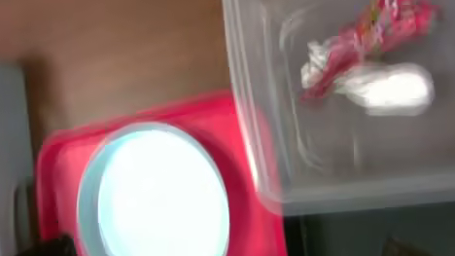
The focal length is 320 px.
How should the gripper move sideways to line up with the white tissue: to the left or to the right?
right
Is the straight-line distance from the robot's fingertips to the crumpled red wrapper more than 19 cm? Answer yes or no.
yes
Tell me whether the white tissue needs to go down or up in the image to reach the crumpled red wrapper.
up
